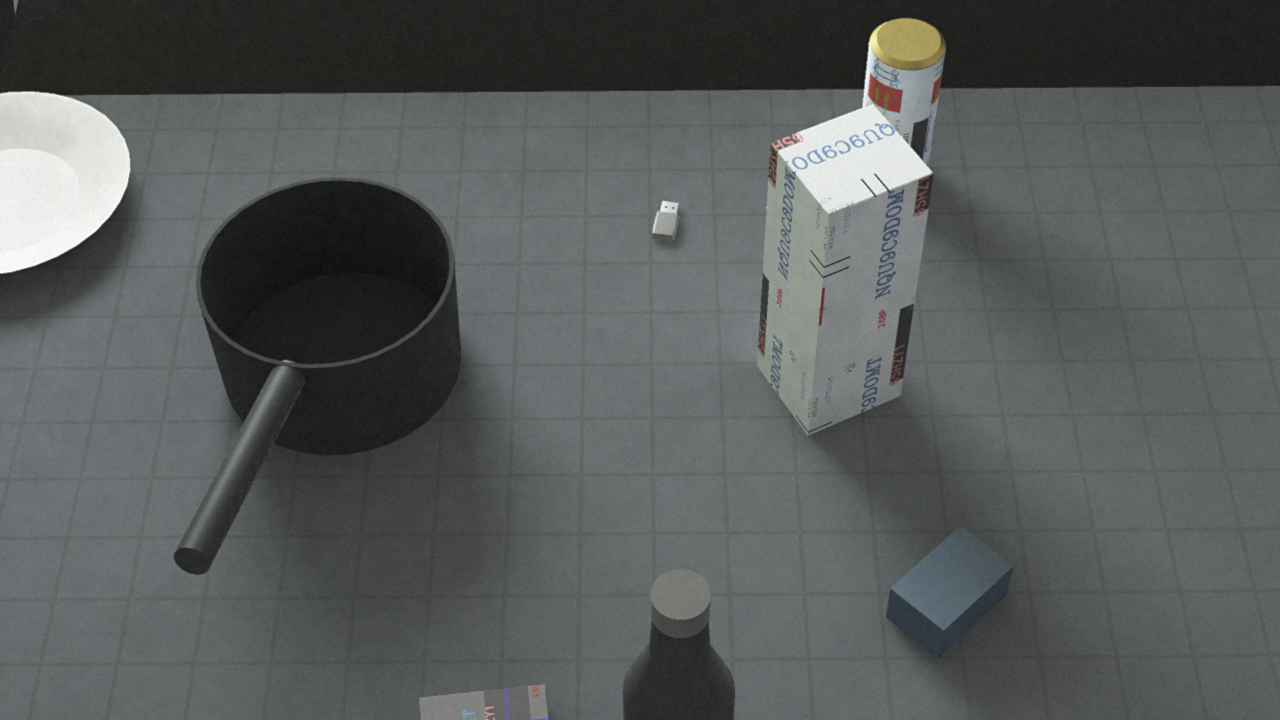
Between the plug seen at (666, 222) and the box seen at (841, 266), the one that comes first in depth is the box.
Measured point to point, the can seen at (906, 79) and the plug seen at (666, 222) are 0.20 metres apart.
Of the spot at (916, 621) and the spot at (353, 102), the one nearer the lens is the spot at (916, 621).
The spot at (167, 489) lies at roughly 1.33 metres from the camera.
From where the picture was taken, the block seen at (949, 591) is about 1.24 metres away.
